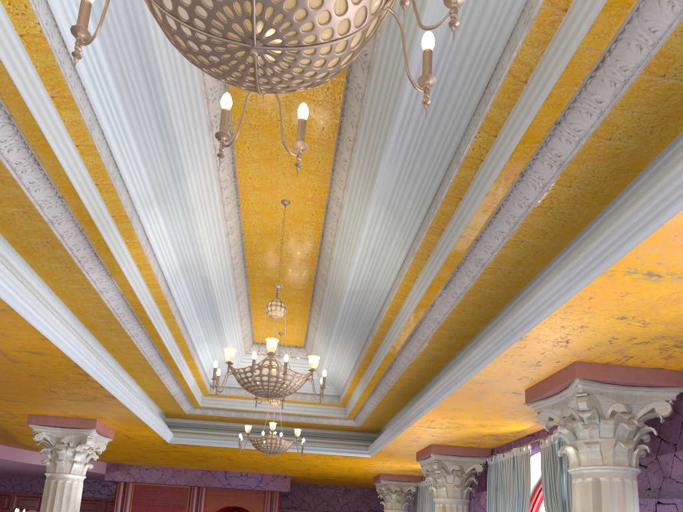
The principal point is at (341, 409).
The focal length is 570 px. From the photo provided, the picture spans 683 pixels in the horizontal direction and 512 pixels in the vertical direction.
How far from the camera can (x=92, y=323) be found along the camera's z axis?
638cm

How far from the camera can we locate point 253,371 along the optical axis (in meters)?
4.91

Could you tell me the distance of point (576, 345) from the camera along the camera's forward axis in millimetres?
4646

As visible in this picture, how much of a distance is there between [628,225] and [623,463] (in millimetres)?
2716

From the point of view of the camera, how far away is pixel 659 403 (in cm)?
515

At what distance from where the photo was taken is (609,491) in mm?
5079

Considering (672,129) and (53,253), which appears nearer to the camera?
(672,129)

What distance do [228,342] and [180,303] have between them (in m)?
1.89

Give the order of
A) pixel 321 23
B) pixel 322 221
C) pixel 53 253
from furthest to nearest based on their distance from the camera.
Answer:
pixel 322 221 → pixel 53 253 → pixel 321 23

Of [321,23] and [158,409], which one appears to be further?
[158,409]

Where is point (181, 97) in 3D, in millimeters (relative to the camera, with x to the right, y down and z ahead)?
(-1119, -2189, 4000)

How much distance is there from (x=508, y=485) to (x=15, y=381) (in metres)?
6.88

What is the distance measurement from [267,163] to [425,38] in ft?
12.5

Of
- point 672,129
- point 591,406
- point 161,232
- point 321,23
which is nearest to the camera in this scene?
point 321,23

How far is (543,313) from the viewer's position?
4.11m

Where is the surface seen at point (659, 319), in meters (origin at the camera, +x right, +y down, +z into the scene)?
(2.24, -0.64, 4.03)

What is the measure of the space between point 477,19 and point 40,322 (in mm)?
4043

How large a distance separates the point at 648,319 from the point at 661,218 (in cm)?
136

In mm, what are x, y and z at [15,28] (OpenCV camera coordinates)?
(-1680, -1967, 2946)

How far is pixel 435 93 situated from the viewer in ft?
12.0

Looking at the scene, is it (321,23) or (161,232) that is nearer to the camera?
(321,23)

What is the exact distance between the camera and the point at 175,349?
7889 mm

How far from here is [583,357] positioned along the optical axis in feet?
16.1
